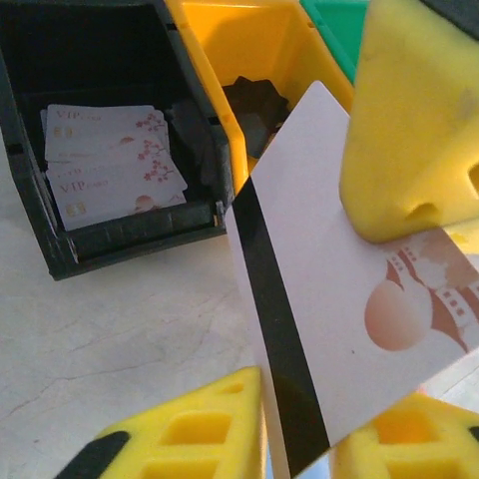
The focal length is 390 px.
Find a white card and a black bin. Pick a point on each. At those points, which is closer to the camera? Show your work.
White card: at (357, 319), depth ~ 6.9 cm
Black bin: at (112, 52), depth ~ 29.7 cm
Compare the depths: 6.9 < 29.7
Closer: white card
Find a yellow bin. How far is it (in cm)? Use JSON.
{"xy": [255, 40], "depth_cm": 35.0}
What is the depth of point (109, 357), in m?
0.25
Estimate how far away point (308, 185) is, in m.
0.09
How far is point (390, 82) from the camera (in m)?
0.06
